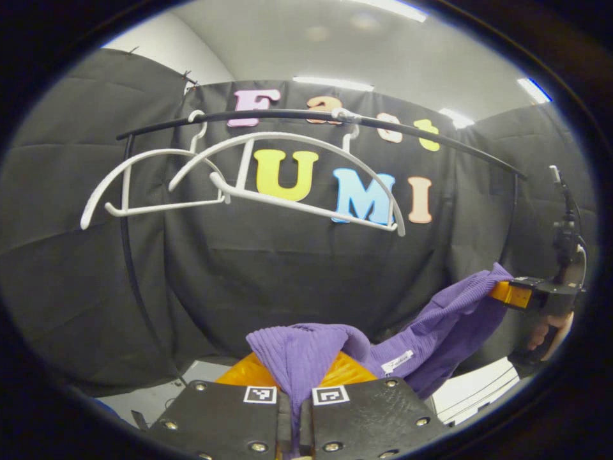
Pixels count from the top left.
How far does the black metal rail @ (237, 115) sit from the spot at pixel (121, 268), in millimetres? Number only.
915

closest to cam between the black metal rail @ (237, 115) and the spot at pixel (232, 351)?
black metal rail @ (237, 115)

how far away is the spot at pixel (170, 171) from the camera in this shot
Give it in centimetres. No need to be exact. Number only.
90

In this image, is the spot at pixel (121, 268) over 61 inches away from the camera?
No

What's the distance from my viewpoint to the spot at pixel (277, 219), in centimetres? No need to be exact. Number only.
102

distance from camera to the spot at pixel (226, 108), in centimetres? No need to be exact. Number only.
99

